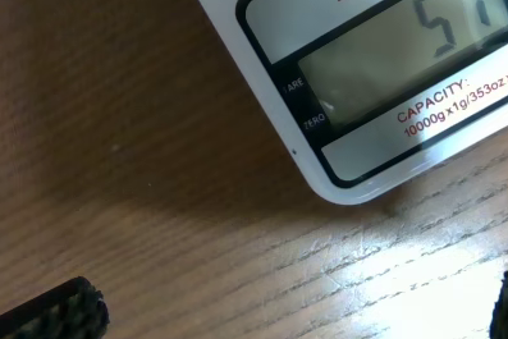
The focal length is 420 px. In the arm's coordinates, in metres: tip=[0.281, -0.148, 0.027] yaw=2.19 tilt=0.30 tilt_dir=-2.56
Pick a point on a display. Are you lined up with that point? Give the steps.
Display: at (443, 22)
Spot straight below the gripper: (295, 247)
Error right in the picture ≈ 0.035 m
Error up in the picture ≈ 0.067 m
Picture right, in the arm's axes = (cos(yaw), sin(yaw)) = (cos(2.19), sin(2.19)) = (-0.580, 0.814)
Picture up, in the arm's axes = (-sin(yaw), cos(yaw)) = (-0.814, -0.580)
Move = error right × picture right + error up × picture up = 0.035 × (-0.580, 0.814) + 0.067 × (-0.814, -0.580) = (-0.075, -0.010) m
Target = tip + move = (0.281, -0.148) + (-0.075, -0.010) = (0.206, -0.158) m
Length of the move = √((-0.075)² + (-0.010)²) = 0.076 m
Lined up (within 0.02 m)? 0.076 ≥ 0.02, so no
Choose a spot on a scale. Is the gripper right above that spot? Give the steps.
Scale: at (408, 35)
Spot straight below the gripper: (295, 247)
Error right in the picture ≈ 0.027 m
Error up in the picture ≈ 0.063 m
Picture right, in the arm's axes = (cos(yaw), sin(yaw)) = (cos(2.19), sin(2.19)) = (-0.580, 0.814)
Picture up, in the arm's axes = (-sin(yaw), cos(yaw)) = (-0.814, -0.580)
Move = error right × picture right + error up × picture up = 0.027 × (-0.580, 0.814) + 0.063 × (-0.814, -0.580) = (-0.067, -0.015) m
Target = tip + move = (0.281, -0.148) + (-0.067, -0.015) = (0.214, -0.163) m
Length of the move = √((-0.067)² + (-0.015)²) = 0.069 m
Lined up (within 0.02 m)? 0.069 ≥ 0.02, so no
